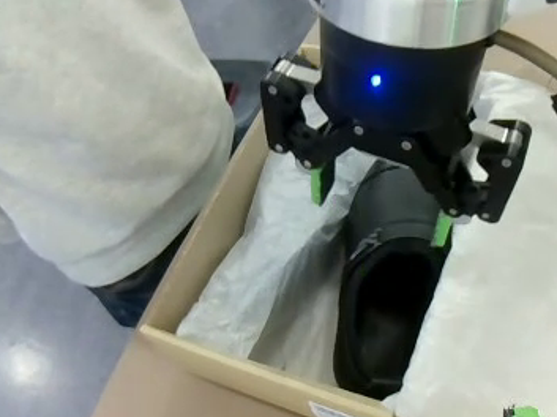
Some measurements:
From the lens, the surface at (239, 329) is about 0.429m away.
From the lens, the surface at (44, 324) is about 1.805m away.
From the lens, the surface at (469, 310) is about 0.396m away.
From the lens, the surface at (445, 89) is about 0.231m away.
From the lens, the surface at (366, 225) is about 0.460m away.
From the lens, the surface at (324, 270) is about 0.538m away.
